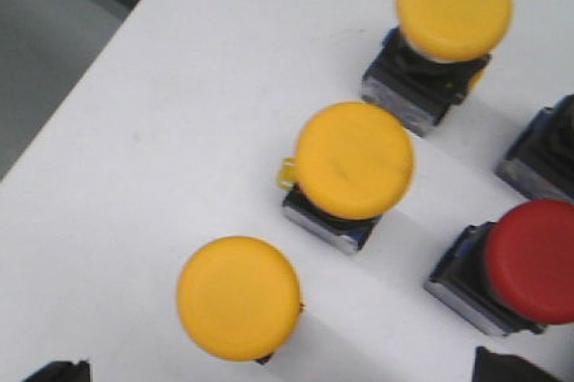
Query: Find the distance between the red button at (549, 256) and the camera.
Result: Approximately 190 mm.
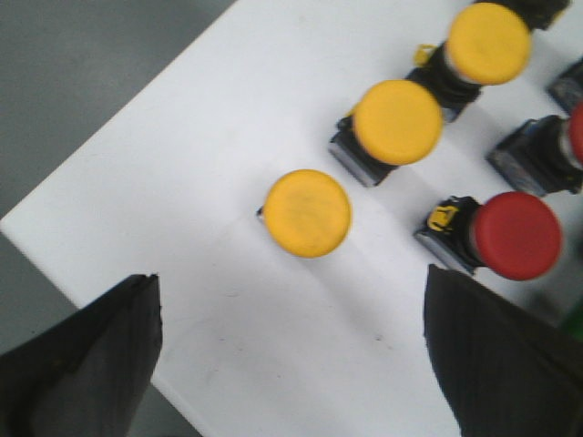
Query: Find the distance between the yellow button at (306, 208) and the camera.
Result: Approximately 188 mm.
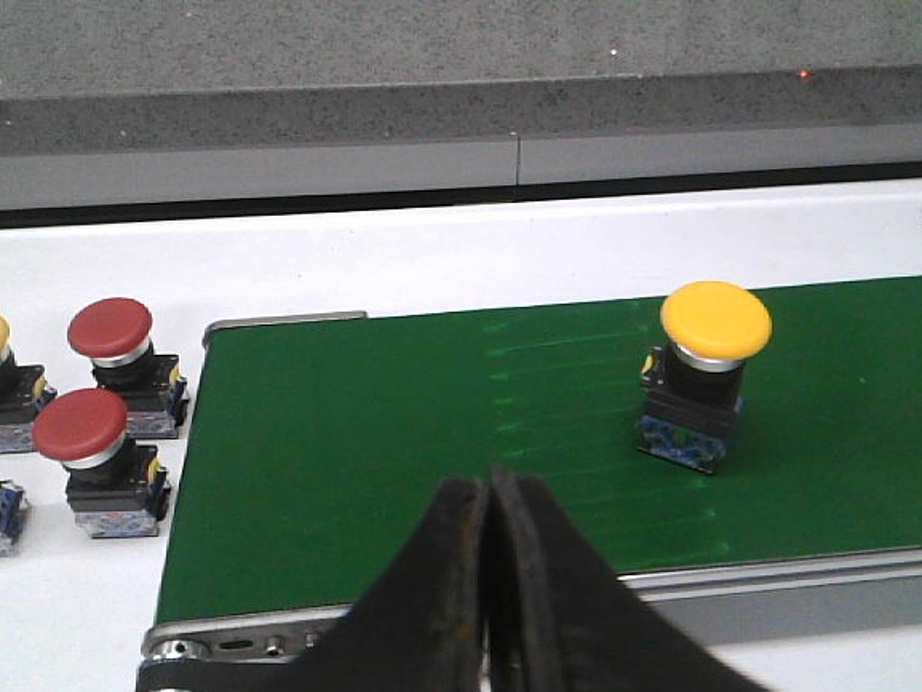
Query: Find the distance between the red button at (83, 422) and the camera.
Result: Approximately 334 mm.
